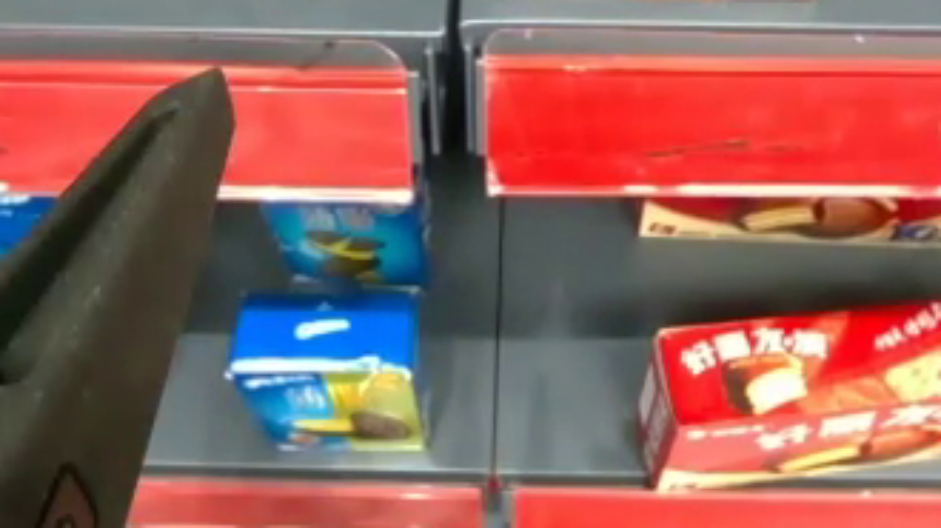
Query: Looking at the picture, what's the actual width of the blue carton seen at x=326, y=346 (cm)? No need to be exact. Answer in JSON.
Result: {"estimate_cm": 10}
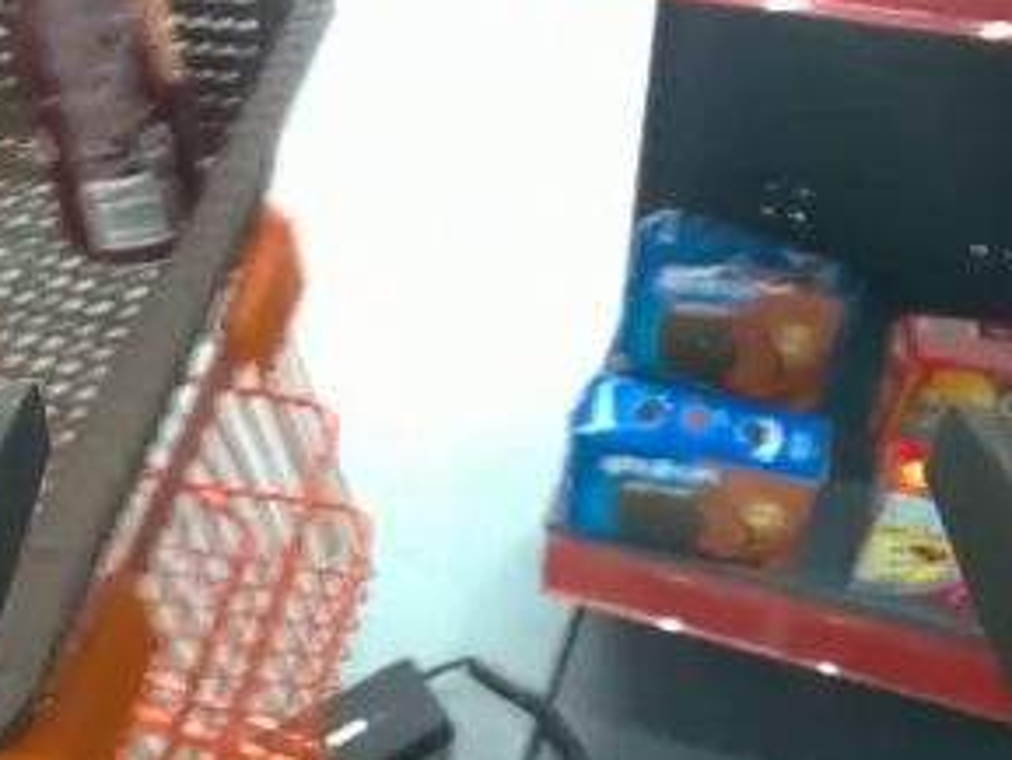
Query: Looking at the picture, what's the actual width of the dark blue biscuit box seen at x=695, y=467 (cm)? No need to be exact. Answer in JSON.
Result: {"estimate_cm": 13}
